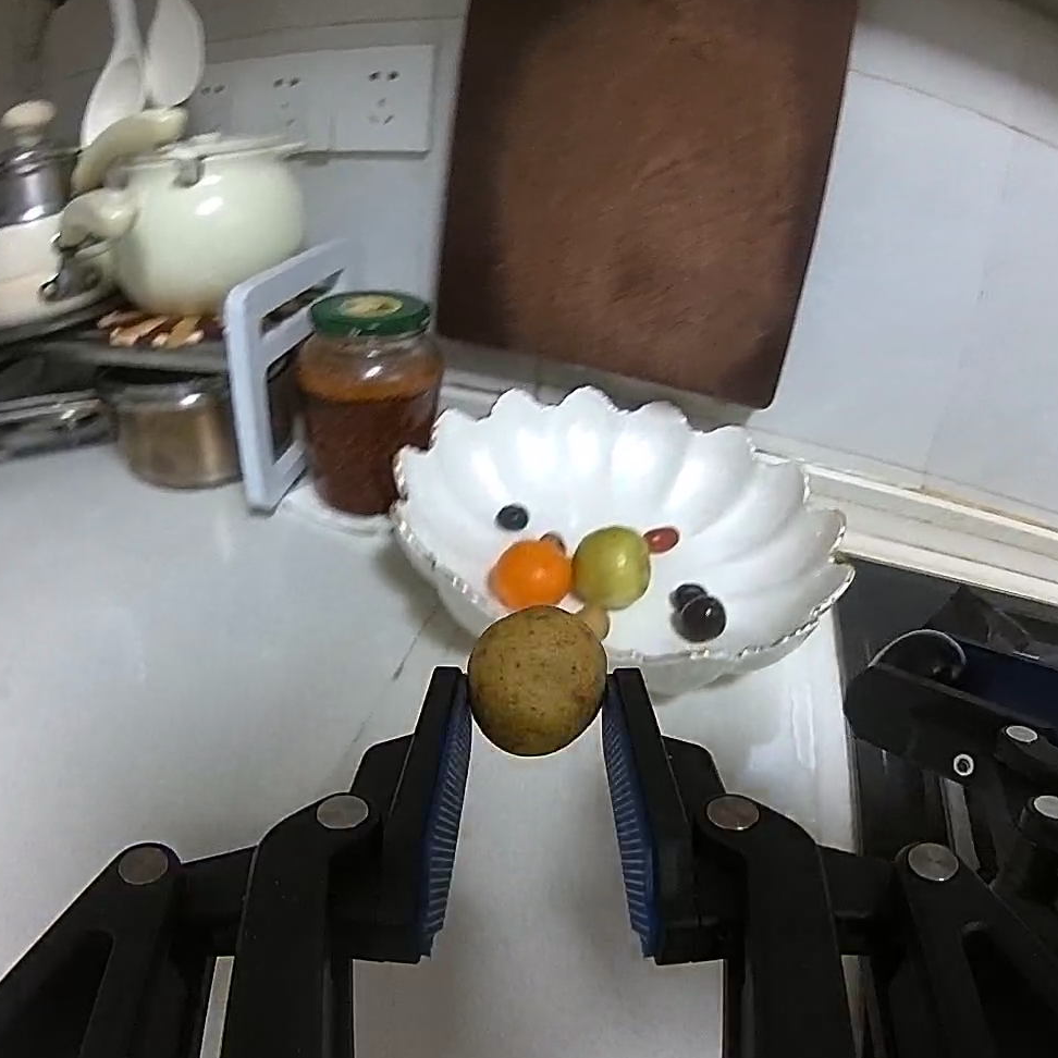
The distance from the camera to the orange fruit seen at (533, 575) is 37.6cm.
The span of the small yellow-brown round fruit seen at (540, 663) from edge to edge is 2.3cm.
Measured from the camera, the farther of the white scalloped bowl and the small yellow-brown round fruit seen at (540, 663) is the white scalloped bowl.
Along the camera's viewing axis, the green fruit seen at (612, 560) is 37.9cm out.
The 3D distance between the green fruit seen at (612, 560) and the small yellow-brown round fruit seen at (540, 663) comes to 27.3cm.
